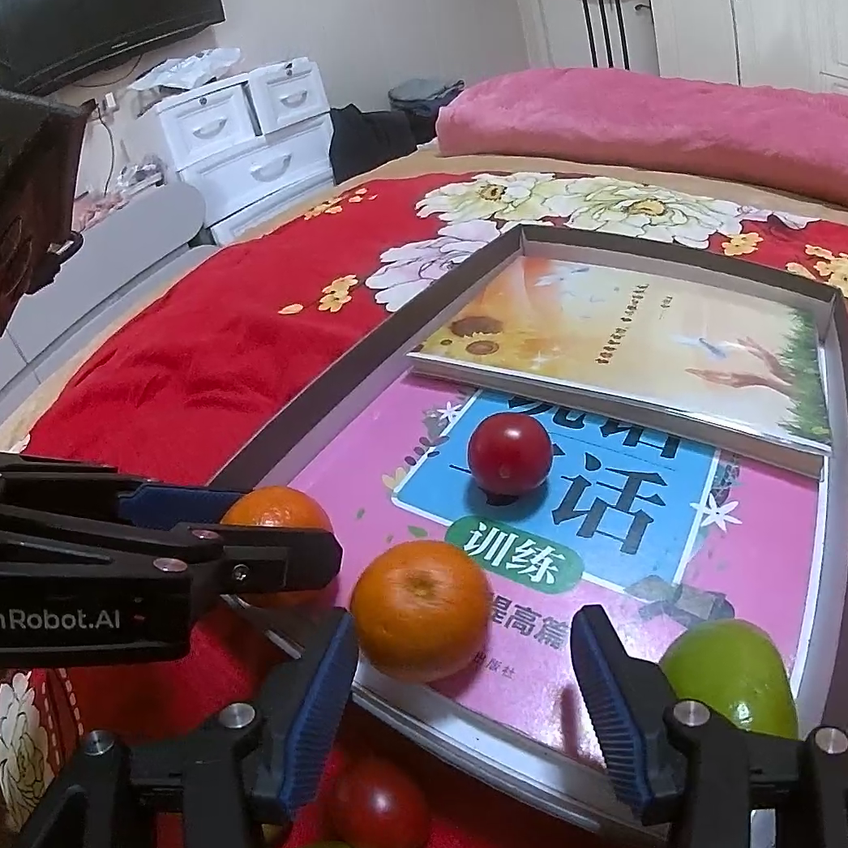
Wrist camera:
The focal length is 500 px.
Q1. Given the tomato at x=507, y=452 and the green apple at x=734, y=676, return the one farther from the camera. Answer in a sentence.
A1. Between the green apple at x=734, y=676 and the tomato at x=507, y=452, the one that lies farther from the camera is the tomato.

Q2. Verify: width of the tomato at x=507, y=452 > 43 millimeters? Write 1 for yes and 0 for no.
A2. 0

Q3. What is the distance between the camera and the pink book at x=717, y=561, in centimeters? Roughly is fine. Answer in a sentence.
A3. The pink book at x=717, y=561 appears at a camera distance of 16 centimeters.

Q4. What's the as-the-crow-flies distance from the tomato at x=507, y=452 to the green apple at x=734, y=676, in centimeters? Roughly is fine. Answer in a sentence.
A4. As the crow flies, the tomato at x=507, y=452 to the green apple at x=734, y=676 is 11 centimeters.

